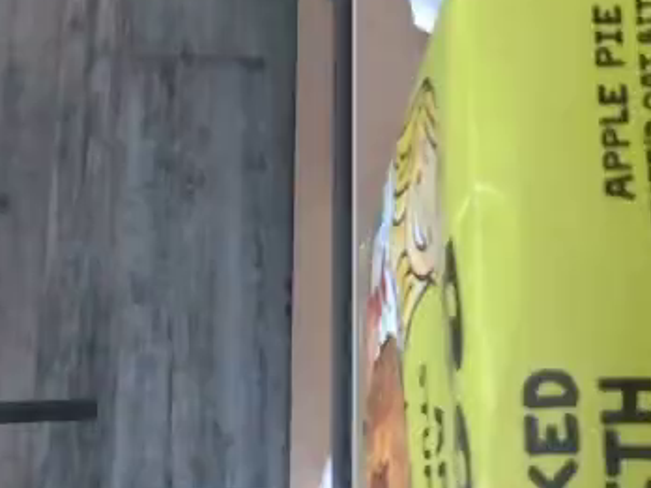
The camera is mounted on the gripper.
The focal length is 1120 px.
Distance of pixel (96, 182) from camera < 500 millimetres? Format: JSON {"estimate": false}
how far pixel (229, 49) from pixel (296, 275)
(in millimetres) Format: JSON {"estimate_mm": 273}
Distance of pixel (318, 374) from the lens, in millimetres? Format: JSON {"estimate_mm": 956}
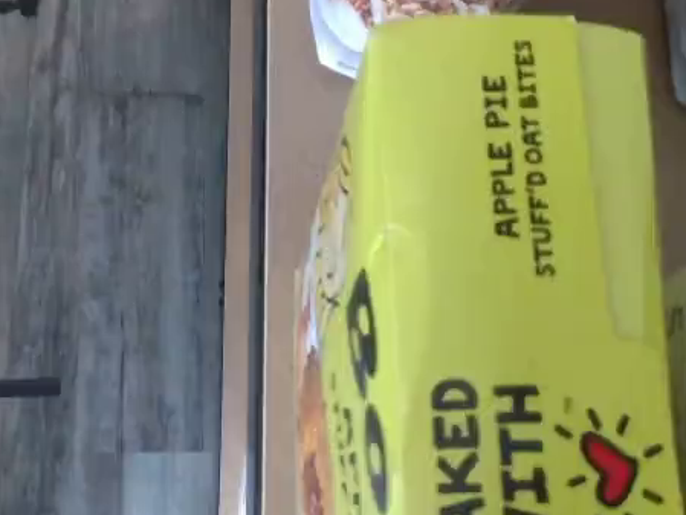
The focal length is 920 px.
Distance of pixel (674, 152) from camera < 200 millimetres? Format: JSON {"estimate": false}
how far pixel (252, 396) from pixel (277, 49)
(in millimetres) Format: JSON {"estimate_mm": 121}
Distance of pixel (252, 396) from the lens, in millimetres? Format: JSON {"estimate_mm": 309}
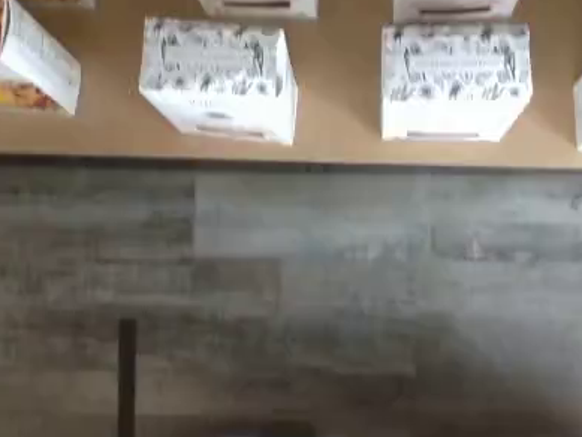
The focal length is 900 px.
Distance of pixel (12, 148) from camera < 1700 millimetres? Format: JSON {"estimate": true}
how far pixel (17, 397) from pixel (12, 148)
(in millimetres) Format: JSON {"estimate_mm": 276}
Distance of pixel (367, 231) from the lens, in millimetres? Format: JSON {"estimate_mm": 988}
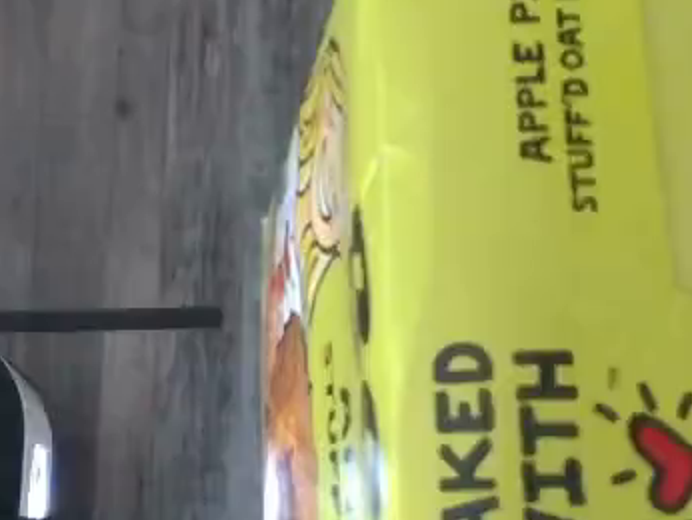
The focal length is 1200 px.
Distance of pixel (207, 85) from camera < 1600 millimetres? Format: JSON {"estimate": true}
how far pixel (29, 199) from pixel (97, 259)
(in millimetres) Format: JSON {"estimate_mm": 84}
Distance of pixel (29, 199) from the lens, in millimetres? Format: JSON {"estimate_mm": 1049}
